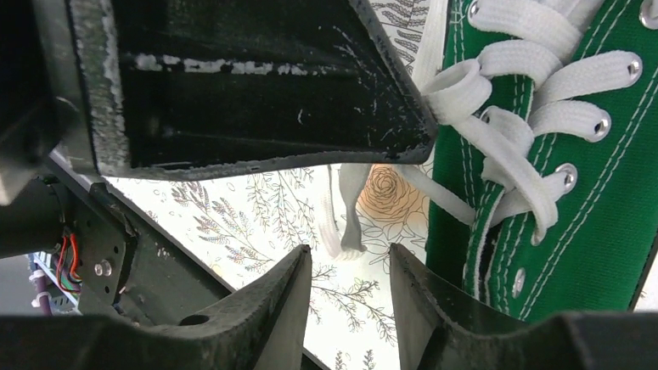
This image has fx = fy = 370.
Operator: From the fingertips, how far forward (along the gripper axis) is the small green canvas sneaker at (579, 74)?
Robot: Roughly 1.2 cm.
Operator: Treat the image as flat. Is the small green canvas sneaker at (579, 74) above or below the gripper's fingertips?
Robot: In the image, the small green canvas sneaker at (579, 74) is above the gripper's fingertips.
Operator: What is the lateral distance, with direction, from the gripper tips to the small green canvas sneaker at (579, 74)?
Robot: 6.4 cm right, more or less.
